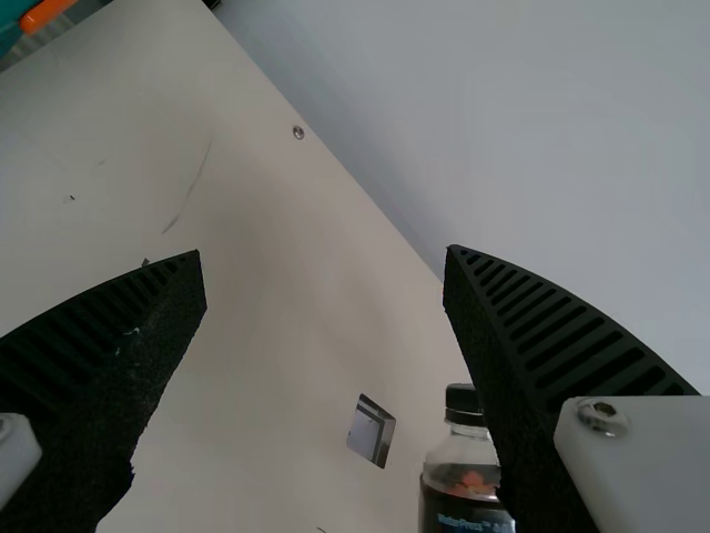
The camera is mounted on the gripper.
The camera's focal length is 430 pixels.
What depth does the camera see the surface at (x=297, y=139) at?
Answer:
About 44.6 centimeters.
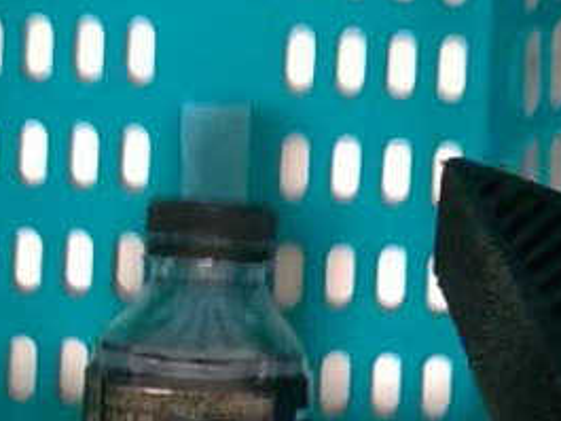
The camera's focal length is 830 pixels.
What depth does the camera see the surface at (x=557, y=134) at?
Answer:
About 25.7 centimeters.
